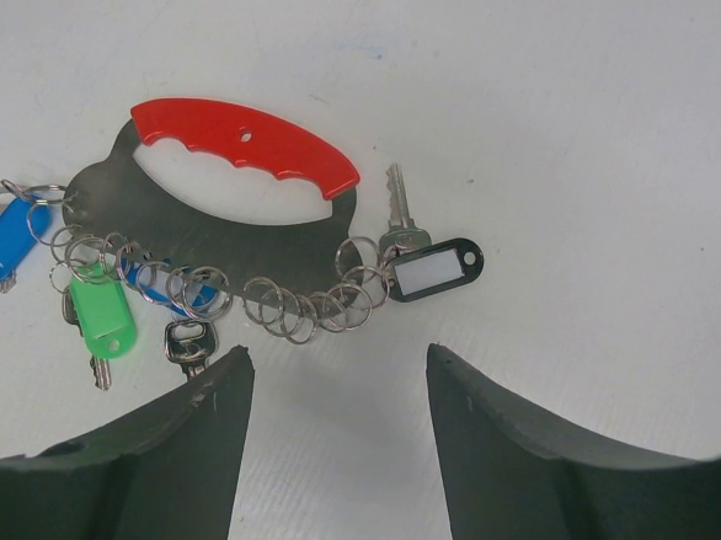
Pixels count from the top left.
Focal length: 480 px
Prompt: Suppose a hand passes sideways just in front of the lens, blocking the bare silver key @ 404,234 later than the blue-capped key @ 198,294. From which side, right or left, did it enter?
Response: Left.

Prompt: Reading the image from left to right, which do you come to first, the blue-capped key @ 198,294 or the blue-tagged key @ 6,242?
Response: The blue-tagged key.

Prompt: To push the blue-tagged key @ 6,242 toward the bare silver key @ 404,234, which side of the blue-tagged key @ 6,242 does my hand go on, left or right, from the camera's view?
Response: Left.

